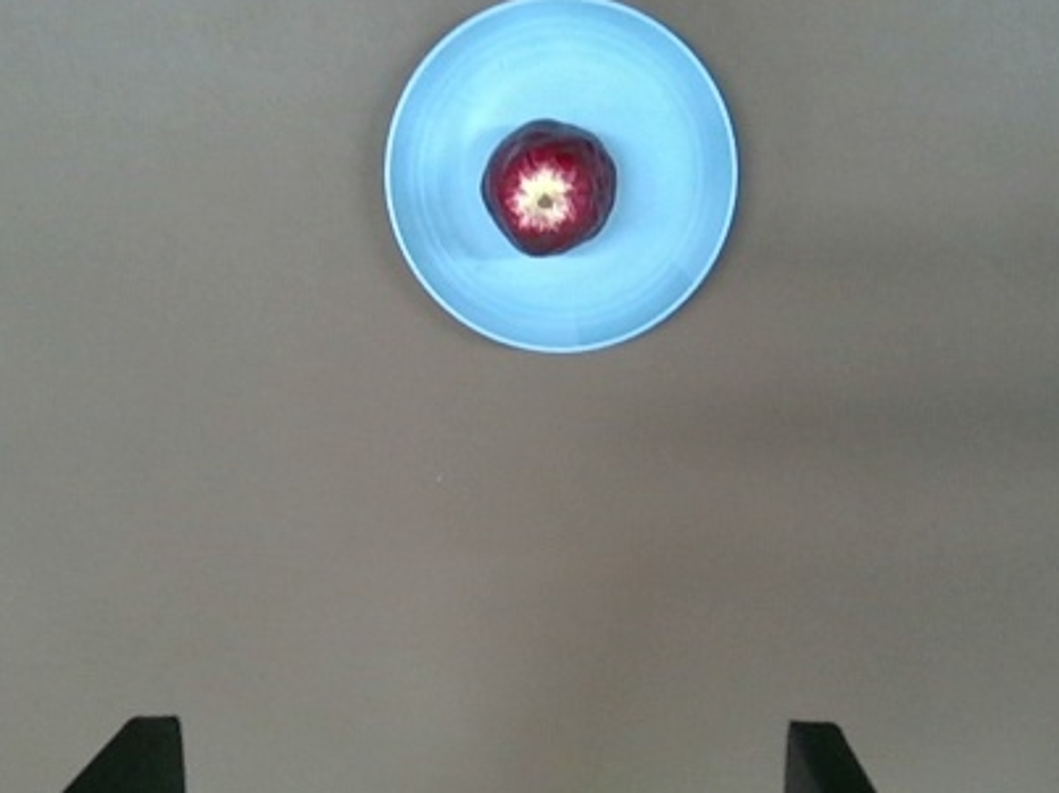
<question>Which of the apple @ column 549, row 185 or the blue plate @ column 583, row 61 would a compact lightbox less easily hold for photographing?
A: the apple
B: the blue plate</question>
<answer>B</answer>
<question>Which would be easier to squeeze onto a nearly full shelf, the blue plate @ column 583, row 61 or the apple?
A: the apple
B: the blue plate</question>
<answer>A</answer>
